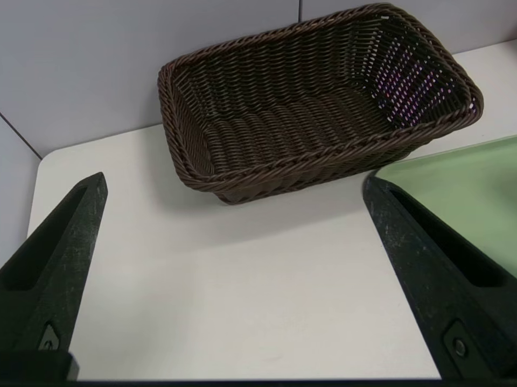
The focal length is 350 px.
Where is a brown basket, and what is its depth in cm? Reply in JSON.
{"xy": [305, 102], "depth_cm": 47.4}
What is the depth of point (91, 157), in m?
0.51
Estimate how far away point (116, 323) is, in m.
0.37
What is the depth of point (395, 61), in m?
0.41
